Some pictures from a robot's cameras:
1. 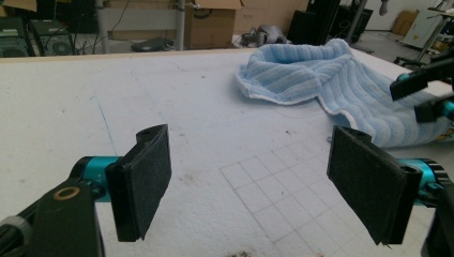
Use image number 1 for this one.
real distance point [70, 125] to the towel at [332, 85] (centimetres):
33
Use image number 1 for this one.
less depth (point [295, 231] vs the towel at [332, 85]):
point [295, 231]
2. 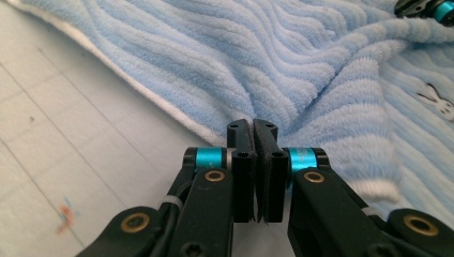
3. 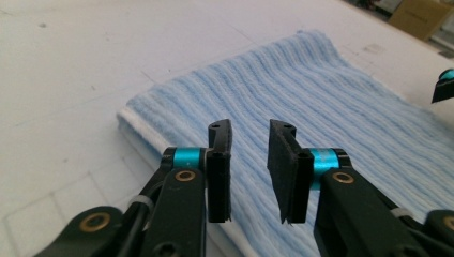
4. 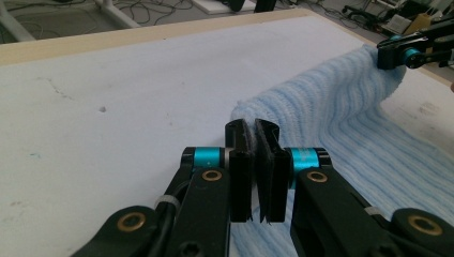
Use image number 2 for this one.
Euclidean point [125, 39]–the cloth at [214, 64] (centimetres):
6
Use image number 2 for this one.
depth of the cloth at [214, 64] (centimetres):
14
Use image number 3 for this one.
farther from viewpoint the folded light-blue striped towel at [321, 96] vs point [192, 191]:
folded light-blue striped towel at [321, 96]
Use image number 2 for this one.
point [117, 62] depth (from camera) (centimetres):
14
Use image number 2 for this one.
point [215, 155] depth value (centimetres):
8
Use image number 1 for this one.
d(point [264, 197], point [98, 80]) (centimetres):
25
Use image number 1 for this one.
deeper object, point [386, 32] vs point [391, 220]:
point [386, 32]
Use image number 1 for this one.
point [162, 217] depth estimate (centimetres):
15
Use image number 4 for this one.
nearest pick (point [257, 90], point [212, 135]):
point [212, 135]
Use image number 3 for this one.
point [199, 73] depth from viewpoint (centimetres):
21
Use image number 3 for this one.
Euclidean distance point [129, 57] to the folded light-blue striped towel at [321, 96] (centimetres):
19
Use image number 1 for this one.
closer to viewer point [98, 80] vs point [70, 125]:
point [70, 125]
